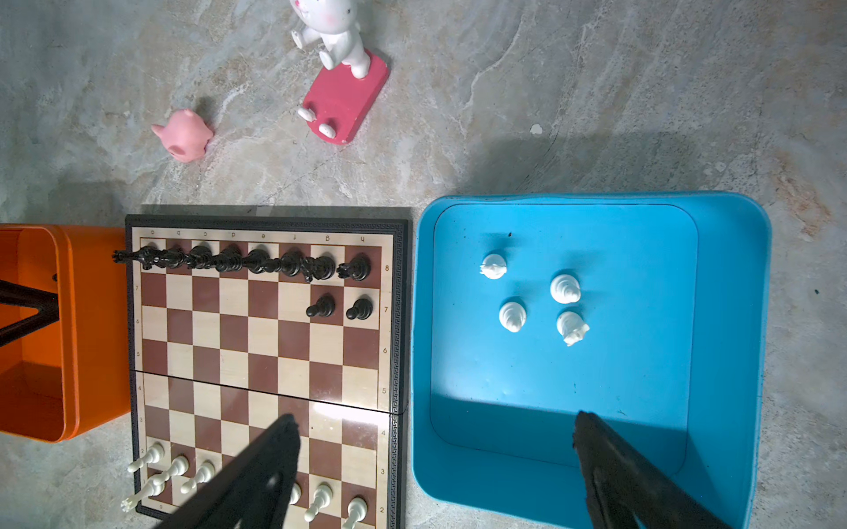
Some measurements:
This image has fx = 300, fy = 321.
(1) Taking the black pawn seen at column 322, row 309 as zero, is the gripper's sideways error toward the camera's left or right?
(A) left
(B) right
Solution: B
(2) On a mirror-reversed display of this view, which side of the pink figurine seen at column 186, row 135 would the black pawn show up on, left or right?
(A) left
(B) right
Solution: A
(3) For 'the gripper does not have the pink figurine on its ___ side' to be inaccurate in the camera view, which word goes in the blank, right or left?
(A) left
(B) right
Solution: A
